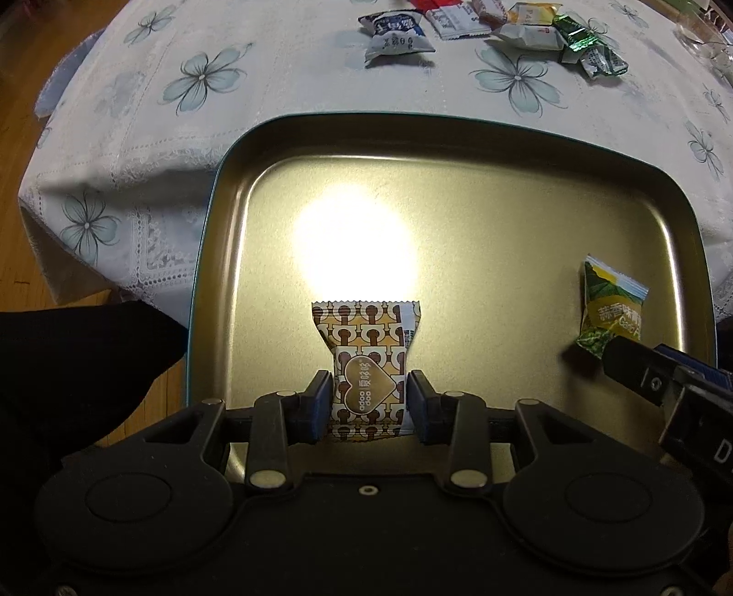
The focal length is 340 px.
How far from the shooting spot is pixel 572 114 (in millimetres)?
202

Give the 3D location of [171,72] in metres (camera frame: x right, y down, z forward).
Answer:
(-0.174, -0.199, 0.212)

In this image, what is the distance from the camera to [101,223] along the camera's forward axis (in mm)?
234

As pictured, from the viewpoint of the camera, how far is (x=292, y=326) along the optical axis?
17.3cm

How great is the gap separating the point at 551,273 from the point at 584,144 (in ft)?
0.27

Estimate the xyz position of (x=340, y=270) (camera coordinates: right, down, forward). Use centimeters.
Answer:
(-1.6, -1.5, 17.8)

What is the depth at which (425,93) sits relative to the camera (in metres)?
0.20

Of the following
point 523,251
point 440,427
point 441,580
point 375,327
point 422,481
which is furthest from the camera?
point 523,251

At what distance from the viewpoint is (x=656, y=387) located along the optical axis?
8.9 centimetres

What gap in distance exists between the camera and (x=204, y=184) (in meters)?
0.22

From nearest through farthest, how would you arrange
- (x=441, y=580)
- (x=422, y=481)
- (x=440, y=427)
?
1. (x=441, y=580)
2. (x=422, y=481)
3. (x=440, y=427)

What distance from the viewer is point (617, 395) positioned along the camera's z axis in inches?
6.48

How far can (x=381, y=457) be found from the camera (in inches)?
6.38

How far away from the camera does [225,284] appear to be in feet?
0.56

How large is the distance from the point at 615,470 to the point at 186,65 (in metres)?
0.36

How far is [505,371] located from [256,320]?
13.5cm

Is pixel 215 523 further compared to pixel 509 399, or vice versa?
pixel 509 399

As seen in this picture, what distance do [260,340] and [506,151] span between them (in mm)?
176

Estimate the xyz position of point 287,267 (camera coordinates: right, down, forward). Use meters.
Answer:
(-0.044, -0.017, 0.178)

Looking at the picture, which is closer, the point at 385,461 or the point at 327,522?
the point at 327,522

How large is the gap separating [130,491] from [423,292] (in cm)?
15.5

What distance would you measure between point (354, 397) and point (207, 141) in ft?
0.62

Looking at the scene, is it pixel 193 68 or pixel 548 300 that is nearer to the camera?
pixel 548 300
